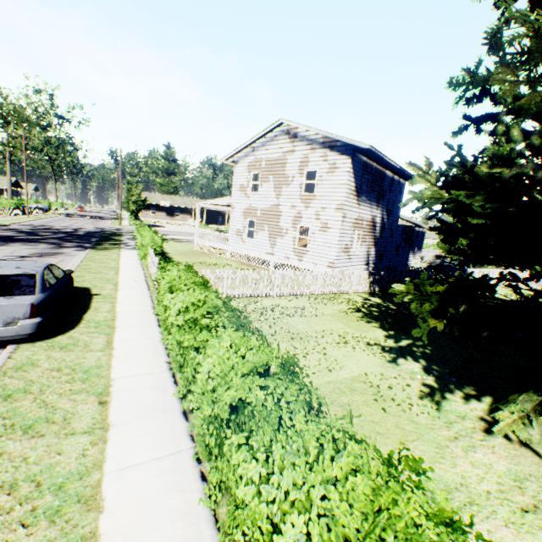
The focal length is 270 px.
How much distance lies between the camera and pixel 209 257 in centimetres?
2234

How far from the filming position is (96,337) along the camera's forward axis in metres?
7.00

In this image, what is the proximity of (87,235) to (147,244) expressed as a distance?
17.5 m

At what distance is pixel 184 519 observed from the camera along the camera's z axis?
309 centimetres

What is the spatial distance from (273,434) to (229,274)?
955cm

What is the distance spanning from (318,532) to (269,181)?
19595 mm

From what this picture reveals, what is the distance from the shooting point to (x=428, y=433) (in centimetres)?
503

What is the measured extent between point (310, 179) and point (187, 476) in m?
20.7

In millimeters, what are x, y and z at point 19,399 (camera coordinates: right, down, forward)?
(-4274, 2184, 4613)

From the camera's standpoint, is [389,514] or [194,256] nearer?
[389,514]

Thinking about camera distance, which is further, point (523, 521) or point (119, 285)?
point (119, 285)

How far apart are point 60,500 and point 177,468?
1287mm

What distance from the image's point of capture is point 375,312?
12.2 m

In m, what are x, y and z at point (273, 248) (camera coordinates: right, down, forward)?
(0.15, -1.64, 19.75)

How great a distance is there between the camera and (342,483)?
2.02 meters

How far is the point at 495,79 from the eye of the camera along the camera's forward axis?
418cm

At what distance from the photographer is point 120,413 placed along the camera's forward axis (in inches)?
179

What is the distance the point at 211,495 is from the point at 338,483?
2.23 meters

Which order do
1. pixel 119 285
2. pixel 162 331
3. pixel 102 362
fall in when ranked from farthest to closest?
pixel 119 285, pixel 162 331, pixel 102 362

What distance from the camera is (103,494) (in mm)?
3268

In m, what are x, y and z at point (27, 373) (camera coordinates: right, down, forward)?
(-4.75, 2.01, 5.29)

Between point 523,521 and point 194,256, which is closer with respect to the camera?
point 523,521

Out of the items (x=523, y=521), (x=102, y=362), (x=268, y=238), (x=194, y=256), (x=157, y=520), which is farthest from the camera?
(x=194, y=256)
